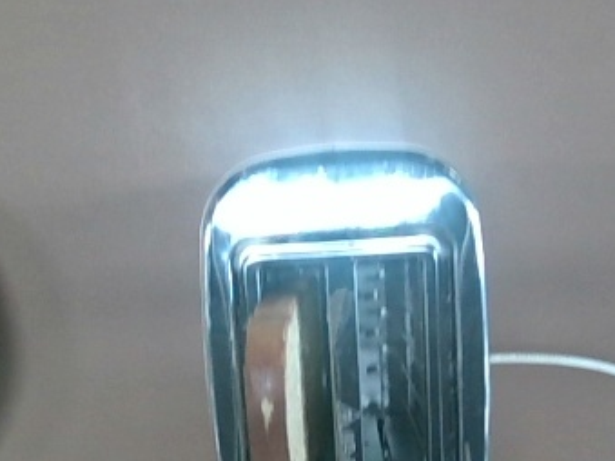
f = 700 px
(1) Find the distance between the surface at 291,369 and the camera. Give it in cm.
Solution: 34.3 centimeters
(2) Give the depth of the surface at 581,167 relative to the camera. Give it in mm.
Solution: 553 millimeters
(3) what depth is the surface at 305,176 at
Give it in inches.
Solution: 14.8 inches
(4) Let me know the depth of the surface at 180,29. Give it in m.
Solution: 0.551 meters
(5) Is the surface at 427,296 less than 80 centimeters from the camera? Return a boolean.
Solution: true
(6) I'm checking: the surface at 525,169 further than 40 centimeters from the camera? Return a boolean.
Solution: true
